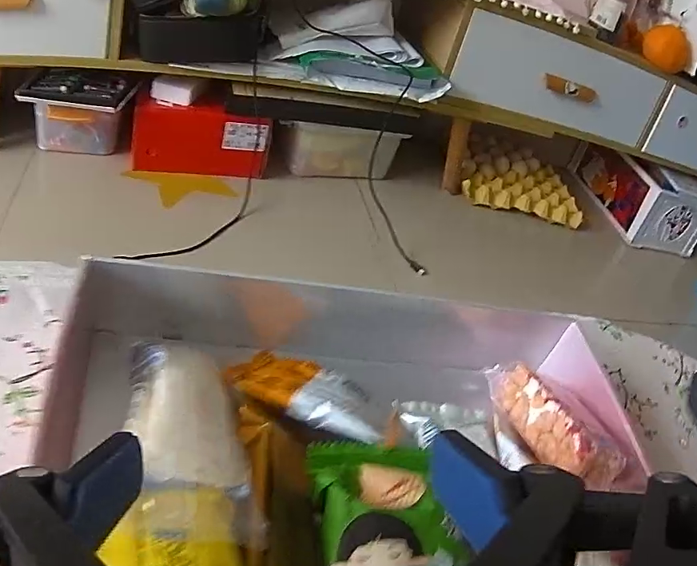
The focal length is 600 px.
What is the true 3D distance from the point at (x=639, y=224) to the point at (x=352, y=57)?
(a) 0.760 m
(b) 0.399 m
(a) 0.760 m
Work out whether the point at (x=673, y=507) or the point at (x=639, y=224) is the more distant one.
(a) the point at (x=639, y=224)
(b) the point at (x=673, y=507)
(a) the point at (x=639, y=224)
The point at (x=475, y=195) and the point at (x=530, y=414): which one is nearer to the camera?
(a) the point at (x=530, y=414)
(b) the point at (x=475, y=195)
(a) the point at (x=530, y=414)
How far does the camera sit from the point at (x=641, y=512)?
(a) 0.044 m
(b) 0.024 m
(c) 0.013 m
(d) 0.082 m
(d) 0.082 m
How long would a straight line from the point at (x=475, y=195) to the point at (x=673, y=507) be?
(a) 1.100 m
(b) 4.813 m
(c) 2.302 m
(a) 1.100 m
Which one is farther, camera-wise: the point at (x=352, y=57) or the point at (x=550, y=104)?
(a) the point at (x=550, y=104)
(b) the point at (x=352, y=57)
(a) the point at (x=550, y=104)
